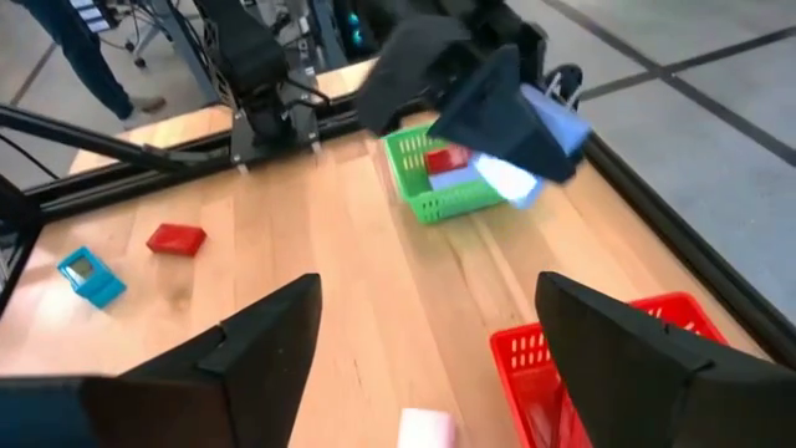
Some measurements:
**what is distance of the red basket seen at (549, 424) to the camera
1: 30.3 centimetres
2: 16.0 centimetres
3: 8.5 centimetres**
1: 30.3 centimetres

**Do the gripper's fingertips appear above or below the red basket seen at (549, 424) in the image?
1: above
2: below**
1: above

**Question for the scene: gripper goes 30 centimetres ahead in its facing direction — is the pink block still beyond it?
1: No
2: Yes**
1: No

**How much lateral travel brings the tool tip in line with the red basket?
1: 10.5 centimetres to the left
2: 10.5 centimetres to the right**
2: 10.5 centimetres to the right

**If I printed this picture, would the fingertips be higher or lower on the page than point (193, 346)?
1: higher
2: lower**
1: higher

